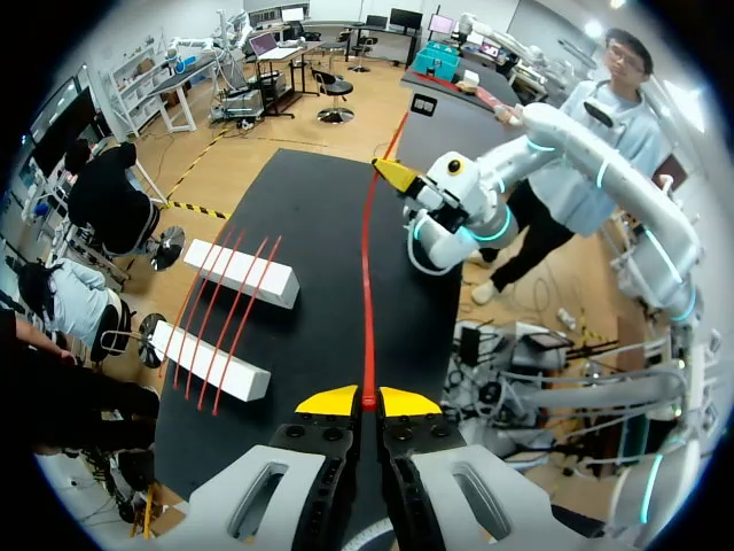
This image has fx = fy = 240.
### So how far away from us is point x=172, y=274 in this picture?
roughly 50.4in

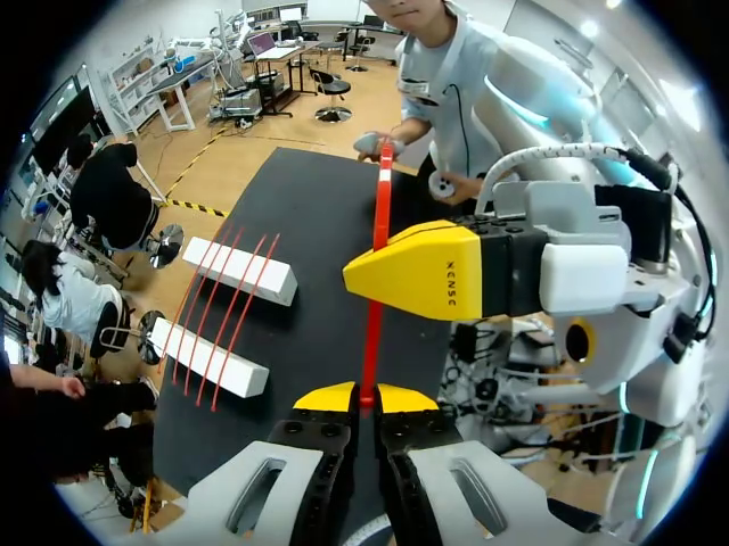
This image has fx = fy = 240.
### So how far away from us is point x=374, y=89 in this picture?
roughly 92.8in

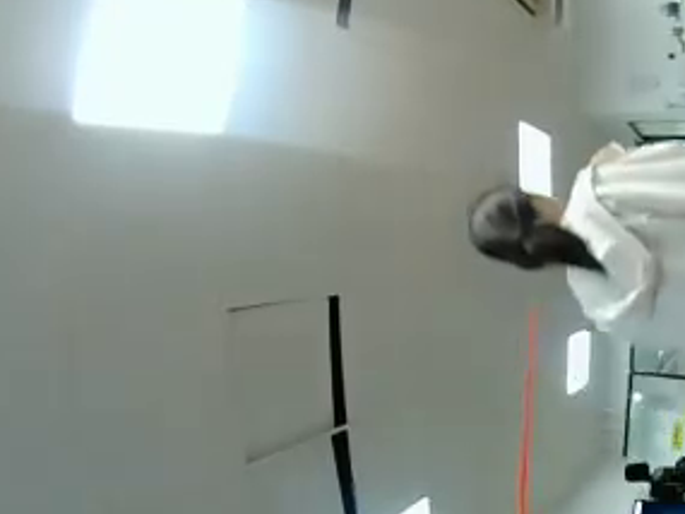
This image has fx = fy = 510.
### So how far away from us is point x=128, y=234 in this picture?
roughly 62.7in

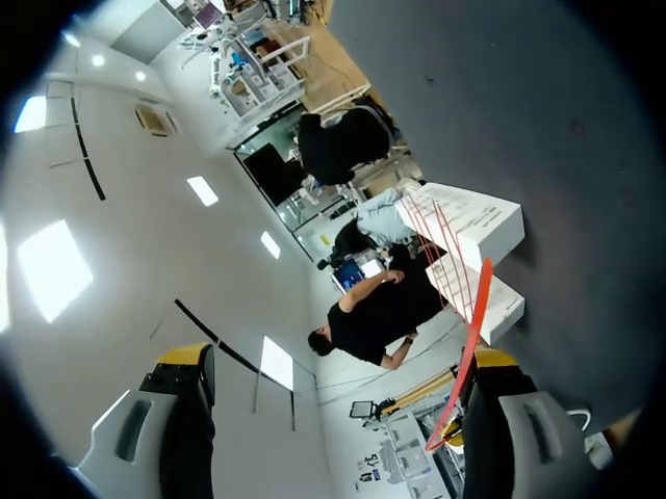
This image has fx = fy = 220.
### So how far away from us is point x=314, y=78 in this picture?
roughly 105.5in

